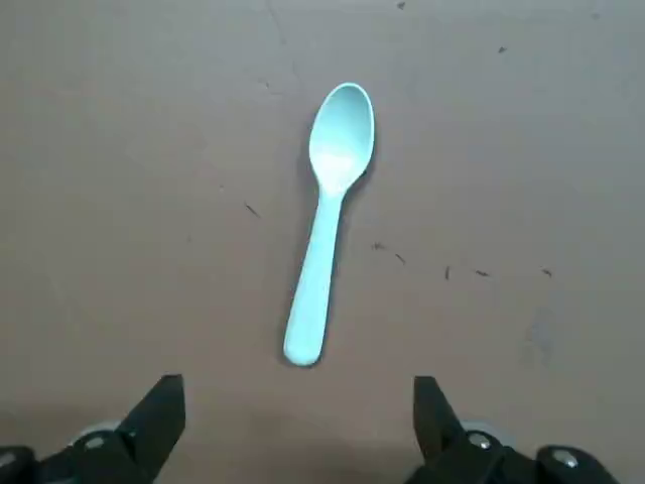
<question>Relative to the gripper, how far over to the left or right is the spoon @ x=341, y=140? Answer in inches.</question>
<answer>0.7 inches to the right.</answer>
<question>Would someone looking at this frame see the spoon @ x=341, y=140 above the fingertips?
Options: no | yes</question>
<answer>yes</answer>
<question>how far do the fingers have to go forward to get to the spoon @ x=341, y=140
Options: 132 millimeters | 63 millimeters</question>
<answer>63 millimeters</answer>
